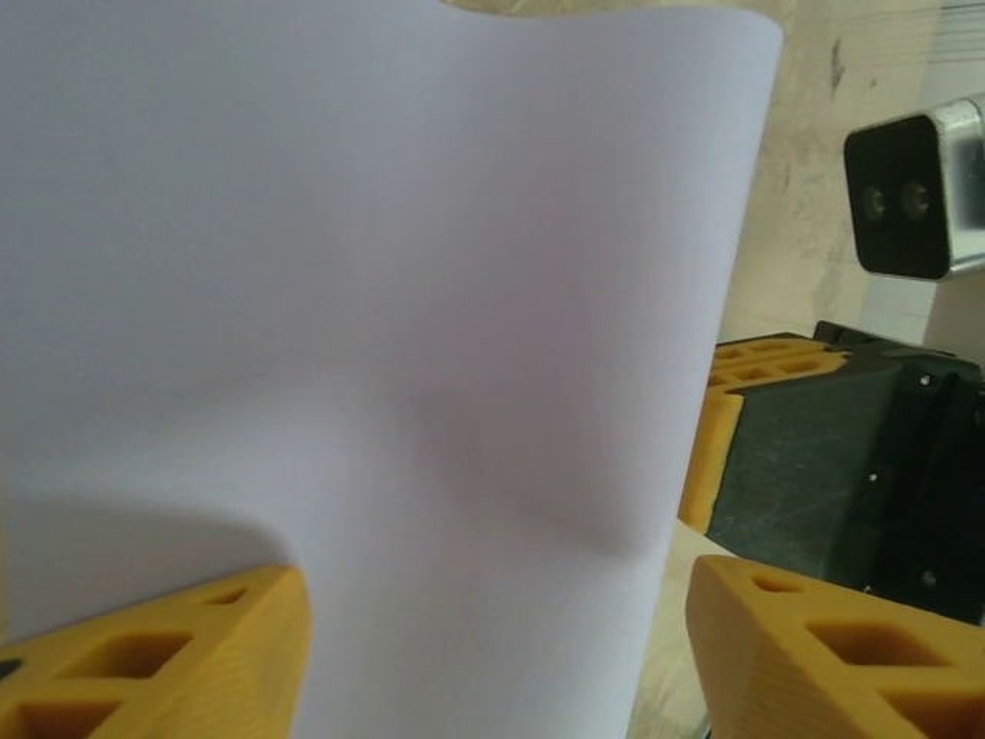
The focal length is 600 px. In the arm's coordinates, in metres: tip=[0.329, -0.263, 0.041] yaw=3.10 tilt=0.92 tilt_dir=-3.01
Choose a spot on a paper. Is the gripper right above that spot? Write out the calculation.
Paper: at (367, 273)
Where the gripper would land: (378, 525)
Offset right in the picture ≈ 0.001 m
Offset up in the picture ≈ 0.046 m
Picture right, in the arm's axes = (cos(yaw), sin(yaw)) = (cos(3.10), sin(3.10)) = (-0.999, 0.042)
Picture up, in the arm's axes = (-sin(yaw), cos(yaw)) = (-0.042, -0.999)
Move = offset right * picture right + offset up * picture up = 0.001 * (-0.999, 0.042) + 0.046 * (-0.042, -0.999) = (-0.003, -0.046) m
Goal = tip + move = (0.329, -0.263) + (-0.003, -0.046) = (0.326, -0.309) m
Length of the move = sqrt((-0.003)^2 + (-0.046)^2) = 0.046 m
Lined up (within 0.02 m)? 0.046 >= 0.02, so no
